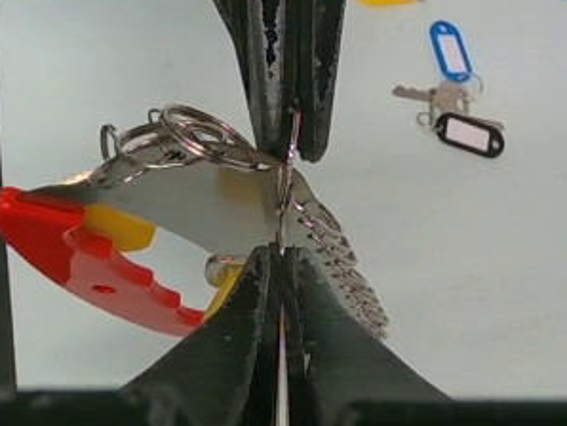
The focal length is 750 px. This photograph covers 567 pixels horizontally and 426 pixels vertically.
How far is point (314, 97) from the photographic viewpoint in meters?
0.153

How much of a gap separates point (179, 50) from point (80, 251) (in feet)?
0.892

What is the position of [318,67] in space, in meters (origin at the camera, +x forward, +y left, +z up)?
(0.147, -0.007, 0.029)

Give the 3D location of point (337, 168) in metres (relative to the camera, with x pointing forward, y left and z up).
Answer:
(0.442, -0.032, 0.027)

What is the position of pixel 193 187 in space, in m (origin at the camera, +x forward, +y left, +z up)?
(0.162, 0.020, 0.006)

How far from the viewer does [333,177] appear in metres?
0.438

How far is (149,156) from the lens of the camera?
0.158m

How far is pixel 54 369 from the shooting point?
361 mm

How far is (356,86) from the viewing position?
1.526 ft

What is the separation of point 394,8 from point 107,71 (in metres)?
0.199

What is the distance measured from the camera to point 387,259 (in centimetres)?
43.0

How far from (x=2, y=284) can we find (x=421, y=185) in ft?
0.799

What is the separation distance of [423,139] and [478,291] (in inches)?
3.93

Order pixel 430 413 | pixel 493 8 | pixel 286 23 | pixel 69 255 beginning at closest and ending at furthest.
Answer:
pixel 430 413 → pixel 286 23 → pixel 69 255 → pixel 493 8

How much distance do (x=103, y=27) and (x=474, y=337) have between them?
27.9cm

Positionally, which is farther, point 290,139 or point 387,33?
point 387,33

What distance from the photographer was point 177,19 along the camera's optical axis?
0.445 metres

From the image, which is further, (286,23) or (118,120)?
(118,120)

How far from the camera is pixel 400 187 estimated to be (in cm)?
44.9

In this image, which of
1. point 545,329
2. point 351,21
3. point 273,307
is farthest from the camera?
point 351,21

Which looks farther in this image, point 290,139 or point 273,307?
point 290,139

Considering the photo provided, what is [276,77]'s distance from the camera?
149 mm

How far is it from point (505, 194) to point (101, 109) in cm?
25.1
